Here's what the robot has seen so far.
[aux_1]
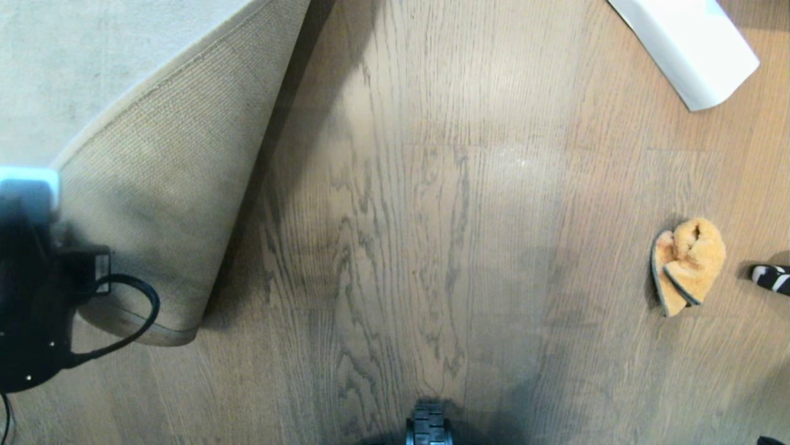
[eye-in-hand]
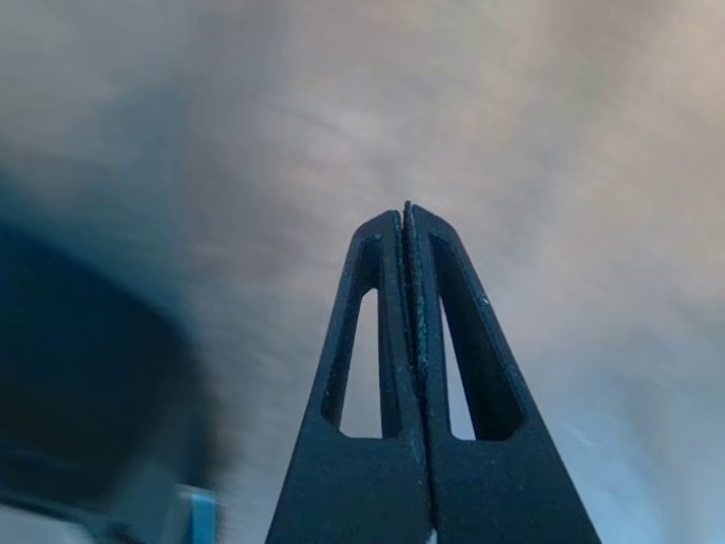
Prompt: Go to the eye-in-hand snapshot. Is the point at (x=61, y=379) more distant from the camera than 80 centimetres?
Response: nope

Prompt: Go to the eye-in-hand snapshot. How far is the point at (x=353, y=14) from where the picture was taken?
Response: 36 centimetres

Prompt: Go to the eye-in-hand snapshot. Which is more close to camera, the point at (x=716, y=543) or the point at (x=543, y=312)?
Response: the point at (x=543, y=312)

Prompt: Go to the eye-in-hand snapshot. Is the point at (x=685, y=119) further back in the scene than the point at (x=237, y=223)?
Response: nope

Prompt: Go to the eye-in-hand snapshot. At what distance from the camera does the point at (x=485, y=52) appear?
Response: 37 centimetres

